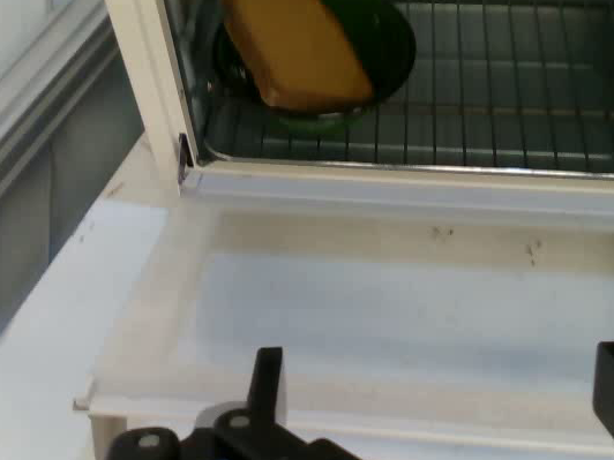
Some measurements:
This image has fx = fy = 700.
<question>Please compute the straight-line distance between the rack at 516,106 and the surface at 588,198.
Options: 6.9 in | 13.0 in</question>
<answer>6.9 in</answer>
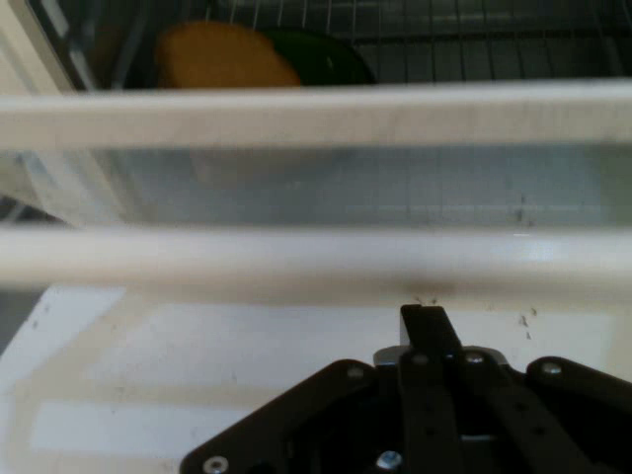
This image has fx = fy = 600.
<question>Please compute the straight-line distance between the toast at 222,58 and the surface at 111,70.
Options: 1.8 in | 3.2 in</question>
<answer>3.2 in</answer>
